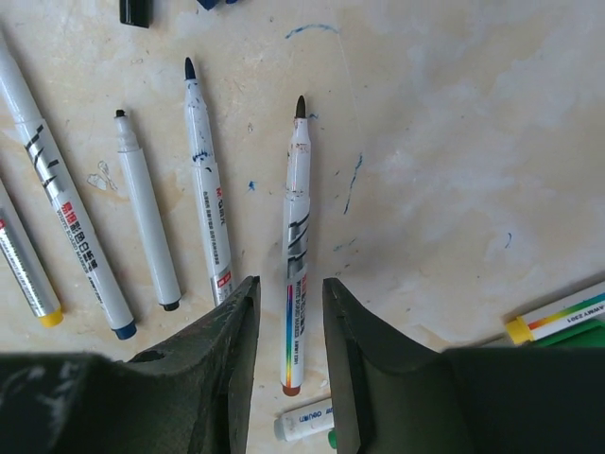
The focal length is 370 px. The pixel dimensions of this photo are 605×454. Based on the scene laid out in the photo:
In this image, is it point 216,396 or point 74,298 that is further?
point 74,298

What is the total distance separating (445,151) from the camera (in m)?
0.134

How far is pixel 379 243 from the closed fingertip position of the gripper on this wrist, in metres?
0.038

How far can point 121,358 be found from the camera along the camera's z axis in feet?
0.622

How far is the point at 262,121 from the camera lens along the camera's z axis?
0.442ft

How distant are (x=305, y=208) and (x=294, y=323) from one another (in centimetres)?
5.1

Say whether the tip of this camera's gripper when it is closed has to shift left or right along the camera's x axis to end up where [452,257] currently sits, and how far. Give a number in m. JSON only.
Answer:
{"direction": "right", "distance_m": 0.065}

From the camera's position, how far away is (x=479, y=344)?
0.168 metres

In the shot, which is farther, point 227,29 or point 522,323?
point 522,323

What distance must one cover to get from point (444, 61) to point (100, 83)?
12.1 cm

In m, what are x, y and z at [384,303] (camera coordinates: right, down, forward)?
(0.036, 0.032, 0.163)

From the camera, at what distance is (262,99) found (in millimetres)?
132

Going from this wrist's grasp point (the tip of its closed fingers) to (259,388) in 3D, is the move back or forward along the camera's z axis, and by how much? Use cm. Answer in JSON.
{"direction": "forward", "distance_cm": 4.1}

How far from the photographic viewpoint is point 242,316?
0.103 m

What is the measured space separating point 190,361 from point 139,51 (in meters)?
0.112

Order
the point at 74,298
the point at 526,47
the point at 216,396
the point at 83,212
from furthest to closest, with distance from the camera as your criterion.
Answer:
the point at 74,298 > the point at 83,212 > the point at 526,47 > the point at 216,396

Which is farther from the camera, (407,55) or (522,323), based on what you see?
(522,323)

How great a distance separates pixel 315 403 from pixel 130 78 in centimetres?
16.8

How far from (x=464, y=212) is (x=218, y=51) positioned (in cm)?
10.8

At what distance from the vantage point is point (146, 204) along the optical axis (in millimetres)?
144

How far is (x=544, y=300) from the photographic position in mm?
156

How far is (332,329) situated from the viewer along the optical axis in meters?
0.109

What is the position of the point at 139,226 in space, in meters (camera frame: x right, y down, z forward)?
(-0.066, -0.001, 0.148)

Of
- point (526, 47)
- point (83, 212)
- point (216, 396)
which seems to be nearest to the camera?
point (216, 396)

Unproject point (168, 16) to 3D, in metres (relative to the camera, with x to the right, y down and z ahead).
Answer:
(-0.045, -0.072, 0.123)

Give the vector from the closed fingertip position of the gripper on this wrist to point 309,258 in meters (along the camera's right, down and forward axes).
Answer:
(0.007, -0.008, 0.007)

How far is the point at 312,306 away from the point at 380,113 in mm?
87
